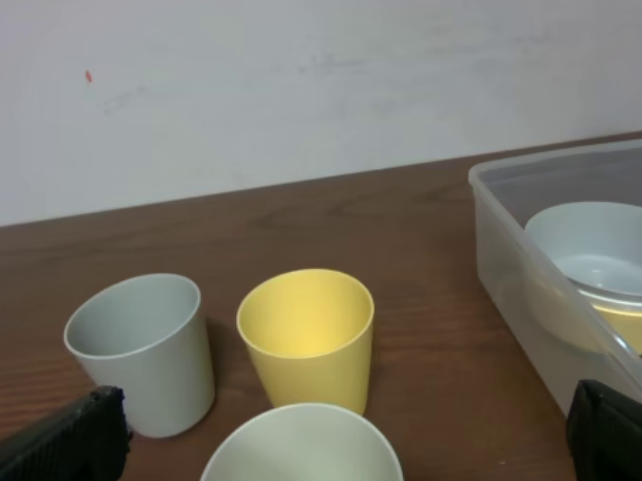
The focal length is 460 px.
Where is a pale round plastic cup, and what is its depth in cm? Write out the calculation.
Location: (133, 336)
Edge pixels: (108, 287), (206, 411)
Size in pixels = sqrt((206 - 108)**2 + (411 - 287)**2) = 158 px
True size ~ 10.1 cm
Depth = focal length * true size / size in pixels = 460 * 10.1 / 158 = 29.4 cm
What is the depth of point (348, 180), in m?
0.59
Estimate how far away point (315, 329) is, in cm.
30.5
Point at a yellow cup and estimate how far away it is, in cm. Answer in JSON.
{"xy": [303, 316], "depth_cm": 30.0}
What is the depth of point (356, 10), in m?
0.50
